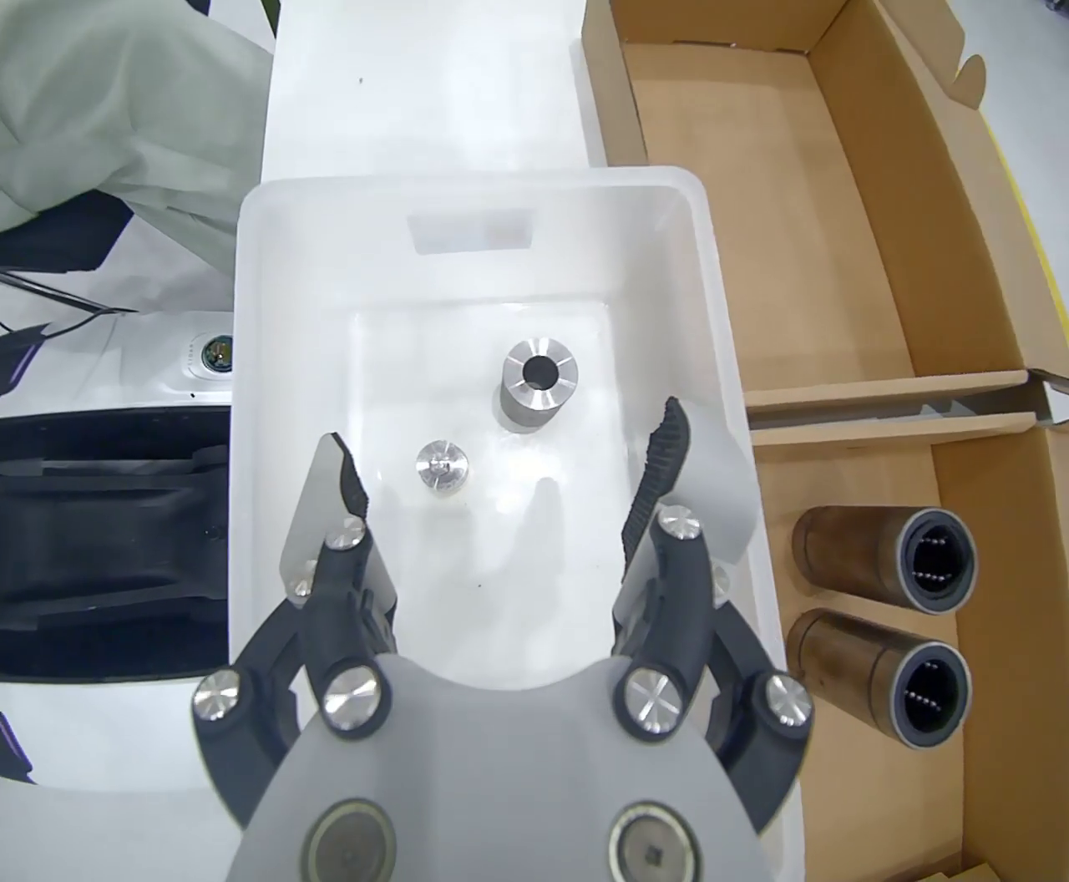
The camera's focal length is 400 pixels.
How wide should I open the fingers to get around the small silver cap (mm)?
Answer: ~26mm
Which one is more in the foreground, the empty box or the short steel bushing?
Answer: the short steel bushing
